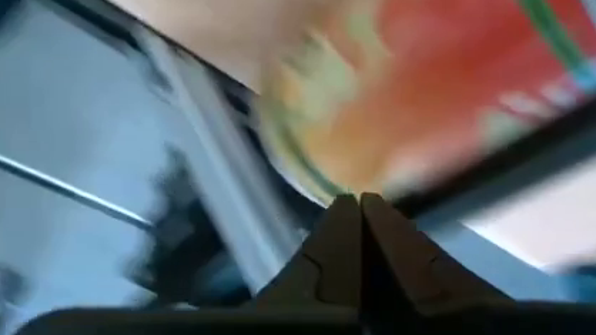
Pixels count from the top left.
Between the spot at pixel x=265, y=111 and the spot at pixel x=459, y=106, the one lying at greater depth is the spot at pixel x=265, y=111.
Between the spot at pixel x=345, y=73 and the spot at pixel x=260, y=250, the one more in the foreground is the spot at pixel x=345, y=73.
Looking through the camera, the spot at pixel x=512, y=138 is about 214 mm away.
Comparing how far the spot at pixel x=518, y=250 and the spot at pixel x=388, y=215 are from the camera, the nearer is the spot at pixel x=388, y=215.
